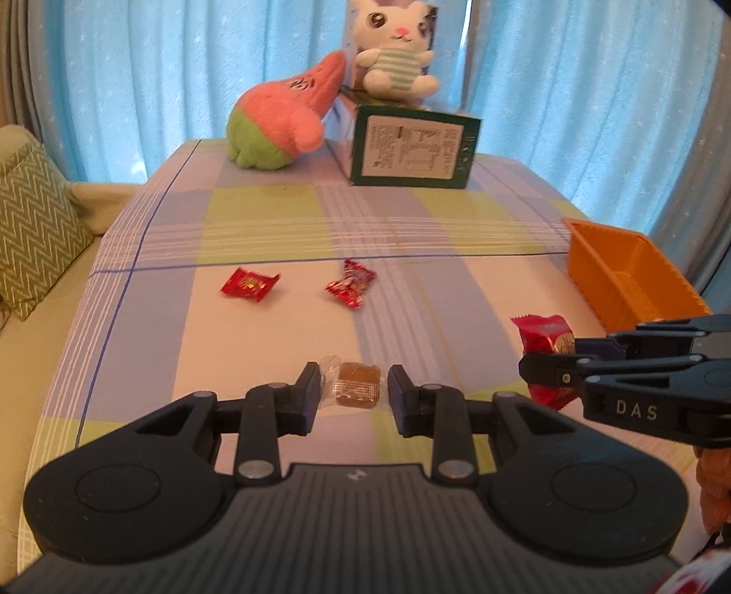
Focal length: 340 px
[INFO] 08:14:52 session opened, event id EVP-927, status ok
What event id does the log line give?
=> EVP-927
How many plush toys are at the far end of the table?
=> There are two plush toys.
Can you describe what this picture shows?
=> A black gripper holds a small clear-wrapped brown item over a table with a checked cloth, where there are small red packets, plush toys, a green box and an orange bin, while another gripper at the right holds a red packet.
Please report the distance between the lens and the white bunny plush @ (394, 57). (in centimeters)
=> 40.9
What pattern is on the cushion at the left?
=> A zigzag pattern
